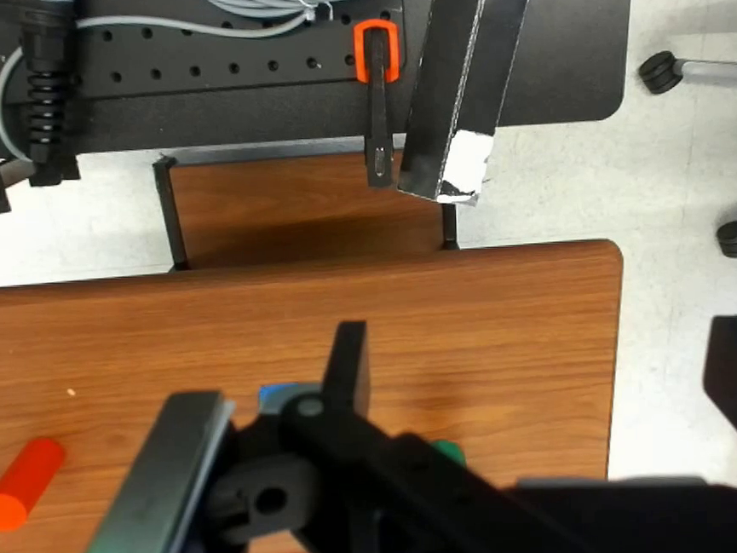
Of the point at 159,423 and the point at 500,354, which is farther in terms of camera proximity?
the point at 500,354

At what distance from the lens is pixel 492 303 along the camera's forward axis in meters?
0.452

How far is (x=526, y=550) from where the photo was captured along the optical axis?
71mm

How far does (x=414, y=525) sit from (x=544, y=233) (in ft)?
3.998

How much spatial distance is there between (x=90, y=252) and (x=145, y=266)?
10.4 cm

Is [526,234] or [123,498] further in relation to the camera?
[526,234]

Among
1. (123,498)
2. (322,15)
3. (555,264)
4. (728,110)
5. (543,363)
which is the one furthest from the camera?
(728,110)

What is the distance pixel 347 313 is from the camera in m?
0.456

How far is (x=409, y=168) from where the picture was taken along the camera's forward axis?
43.8 centimetres

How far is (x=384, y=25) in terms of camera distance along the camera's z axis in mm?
401

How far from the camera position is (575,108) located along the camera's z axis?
1.436 ft

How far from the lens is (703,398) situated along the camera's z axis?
1.357 meters

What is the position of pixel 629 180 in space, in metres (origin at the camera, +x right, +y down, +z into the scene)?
(0.517, -0.192, 1.194)

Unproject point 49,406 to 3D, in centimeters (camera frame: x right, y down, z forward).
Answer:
(-23.0, 9.4, 48.4)

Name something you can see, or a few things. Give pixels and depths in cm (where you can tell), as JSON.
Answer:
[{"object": "green cylinder", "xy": [448, 450]}, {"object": "black bench", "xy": [230, 109], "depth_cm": 44.1}]

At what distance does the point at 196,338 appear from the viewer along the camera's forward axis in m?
0.463

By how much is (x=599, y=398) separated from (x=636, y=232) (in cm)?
84.9

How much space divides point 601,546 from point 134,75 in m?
0.429
